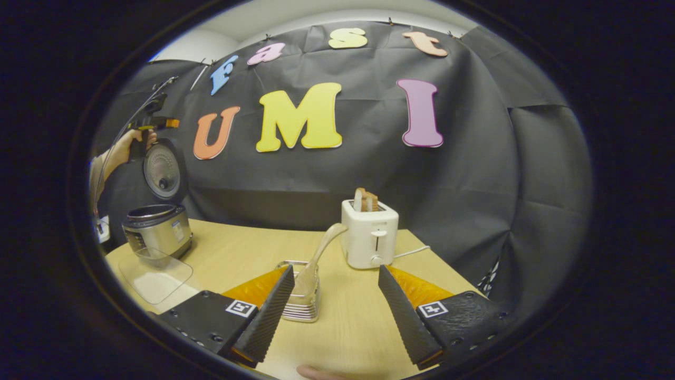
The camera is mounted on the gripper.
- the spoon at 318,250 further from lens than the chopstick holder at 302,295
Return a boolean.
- True
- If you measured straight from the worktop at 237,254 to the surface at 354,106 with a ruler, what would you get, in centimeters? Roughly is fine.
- Roughly 66 cm in a straight line.
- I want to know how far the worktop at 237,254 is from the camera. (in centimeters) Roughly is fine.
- I'd say 44 cm.
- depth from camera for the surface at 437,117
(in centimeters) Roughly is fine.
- Depth: 45 cm.
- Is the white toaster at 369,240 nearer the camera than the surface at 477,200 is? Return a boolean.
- True
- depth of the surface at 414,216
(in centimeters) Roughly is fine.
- 61 cm from the camera.
